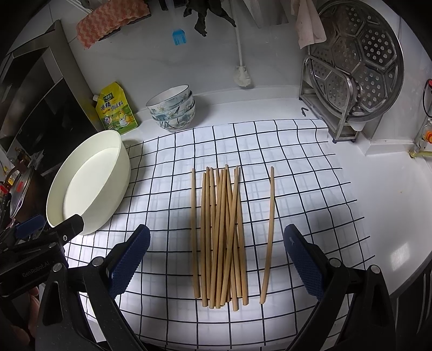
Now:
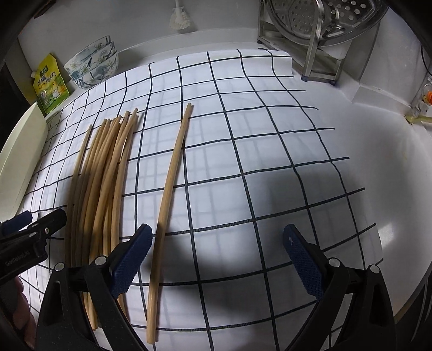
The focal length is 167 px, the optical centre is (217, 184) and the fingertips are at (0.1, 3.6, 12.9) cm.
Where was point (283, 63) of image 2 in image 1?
[322, 132]
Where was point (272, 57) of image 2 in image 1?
[316, 129]
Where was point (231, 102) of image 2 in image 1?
[294, 166]
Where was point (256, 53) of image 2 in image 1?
[306, 124]
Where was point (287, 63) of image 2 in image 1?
[325, 132]
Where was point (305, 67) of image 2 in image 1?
[336, 134]
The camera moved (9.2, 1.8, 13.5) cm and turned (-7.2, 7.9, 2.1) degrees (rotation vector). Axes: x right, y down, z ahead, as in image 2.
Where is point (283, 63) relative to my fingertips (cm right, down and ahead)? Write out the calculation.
Same point in image 1: (322, 132)
Lens distortion: too large to triangulate
Depth by eye ≈ 18.9 cm
Right of the camera ≈ 10.2 cm
Down from the camera ≈ -18.6 cm
Offset = (right, down, depth) - fingertips = (10.2, -18.6, 18.9) - (0.1, 3.6, 12.9) = (10.1, -22.2, 6.0) cm
Between the fingers? no
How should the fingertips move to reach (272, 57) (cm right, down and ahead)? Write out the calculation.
Same point in image 1: (316, 129)
Lens distortion: too large to triangulate
Depth by eye ≈ 18.5 cm
Right of the camera ≈ 8.2 cm
Down from the camera ≈ -18.9 cm
Offset = (right, down, depth) - fingertips = (8.2, -18.9, 18.5) - (0.1, 3.6, 12.9) = (8.1, -22.5, 5.6) cm
Between the fingers? no
